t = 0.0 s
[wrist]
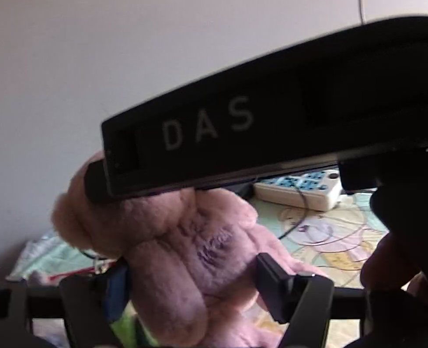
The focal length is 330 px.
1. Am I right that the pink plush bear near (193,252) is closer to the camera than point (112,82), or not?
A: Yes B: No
A
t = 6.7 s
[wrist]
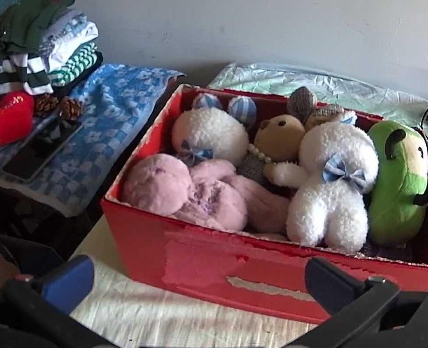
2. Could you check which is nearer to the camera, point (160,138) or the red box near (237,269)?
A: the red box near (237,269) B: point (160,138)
A
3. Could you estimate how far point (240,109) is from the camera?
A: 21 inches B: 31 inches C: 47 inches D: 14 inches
D
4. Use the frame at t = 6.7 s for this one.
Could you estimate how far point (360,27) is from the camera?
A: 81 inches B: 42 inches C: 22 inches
C
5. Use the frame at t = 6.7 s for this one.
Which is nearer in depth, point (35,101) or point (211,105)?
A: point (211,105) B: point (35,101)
A
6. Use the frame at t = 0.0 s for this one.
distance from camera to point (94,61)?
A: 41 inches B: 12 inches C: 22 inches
C
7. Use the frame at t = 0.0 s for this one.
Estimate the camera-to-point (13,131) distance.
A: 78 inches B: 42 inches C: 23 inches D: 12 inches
C
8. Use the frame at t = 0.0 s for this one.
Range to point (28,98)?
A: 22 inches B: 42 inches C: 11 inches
A
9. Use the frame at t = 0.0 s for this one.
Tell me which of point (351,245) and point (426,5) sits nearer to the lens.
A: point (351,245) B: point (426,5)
A
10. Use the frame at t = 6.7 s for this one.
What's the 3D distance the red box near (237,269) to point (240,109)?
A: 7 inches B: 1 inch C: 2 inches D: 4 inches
A
